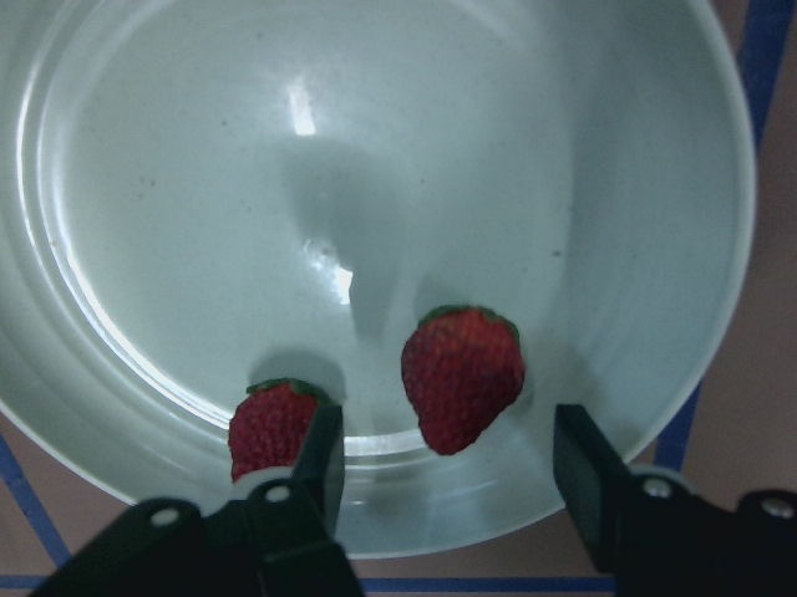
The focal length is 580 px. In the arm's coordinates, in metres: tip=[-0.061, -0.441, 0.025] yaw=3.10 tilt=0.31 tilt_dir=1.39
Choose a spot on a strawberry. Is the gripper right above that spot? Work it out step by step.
Strawberry: pixel (463, 367)
Where the gripper would land: (450, 430)
Error right in the picture ≈ 0.003 m
Error up in the picture ≈ 0.018 m
Picture right, in the arm's axes = (cos(yaw), sin(yaw)) = (cos(3.10), sin(3.10)) = (-0.999, 0.042)
Picture up, in the arm's axes = (-sin(yaw), cos(yaw)) = (-0.042, -0.999)
Move = error right × picture right + error up × picture up = 0.003 × (-0.999, 0.042) + 0.018 × (-0.042, -0.999) = (-0.004, -0.018) m
Target = tip + move = (-0.061, -0.441) + (-0.004, -0.018) = (-0.065, -0.459) m
Distance to move = √((-0.004)² + (-0.018)²) = 0.018 m
Lined up (within 0.02 m)? 0.018 < 0.02, so yes
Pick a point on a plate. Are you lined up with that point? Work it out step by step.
Plate: pixel (250, 185)
Where the gripper would land: (450, 430)
Error right in the picture ≈ -0.051 m
Error up in the picture ≈ 0.065 m
Picture right, in the arm's axes = (cos(yaw), sin(yaw)) = (cos(3.10), sin(3.10)) = (-0.999, 0.042)
Picture up, in the arm's axes = (-sin(yaw), cos(yaw)) = (-0.042, -0.999)
Move = error right × picture right + error up × picture up = -0.051 × (-0.999, 0.042) + 0.065 × (-0.042, -0.999) = (0.048, -0.067) m
Target = tip + move = (-0.061, -0.441) + (0.048, -0.067) = (-0.013, -0.508) m
Distance to move = √(0.048² + (-0.067)²) = 0.082 m
Lined up (within 0.02 m)? 0.082 ≥ 0.02, so no
